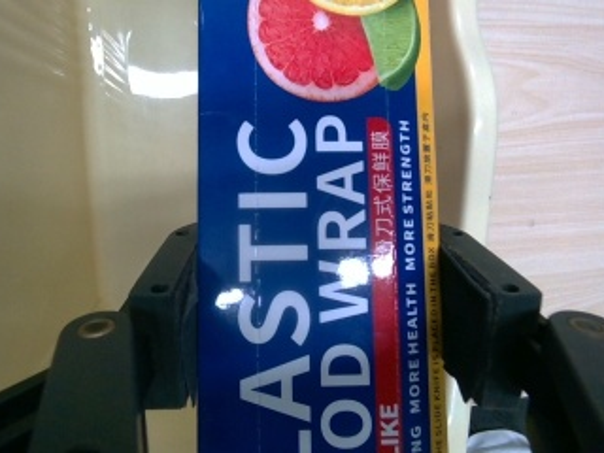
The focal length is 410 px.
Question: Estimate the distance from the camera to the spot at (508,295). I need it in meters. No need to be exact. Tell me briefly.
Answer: The spot at (508,295) is at a depth of 0.07 metres.

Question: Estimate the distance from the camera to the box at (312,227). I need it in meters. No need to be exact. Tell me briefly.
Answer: The box at (312,227) is at a depth of 0.09 metres.

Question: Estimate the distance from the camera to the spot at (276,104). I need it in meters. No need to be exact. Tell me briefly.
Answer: The spot at (276,104) is at a depth of 0.09 metres.

